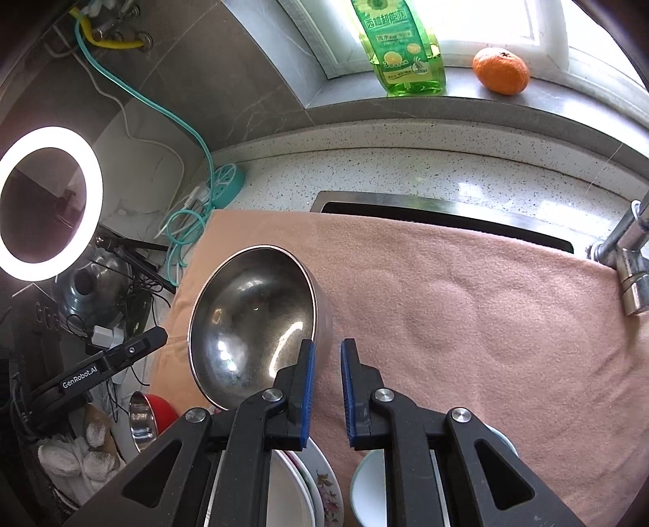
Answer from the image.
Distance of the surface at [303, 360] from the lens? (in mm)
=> 102mm
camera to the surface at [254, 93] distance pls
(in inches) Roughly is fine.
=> 13in
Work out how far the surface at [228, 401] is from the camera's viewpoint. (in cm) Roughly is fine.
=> 16cm
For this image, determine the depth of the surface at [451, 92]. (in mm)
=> 219mm
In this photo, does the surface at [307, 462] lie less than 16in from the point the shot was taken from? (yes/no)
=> yes
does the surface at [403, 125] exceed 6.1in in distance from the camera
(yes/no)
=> yes
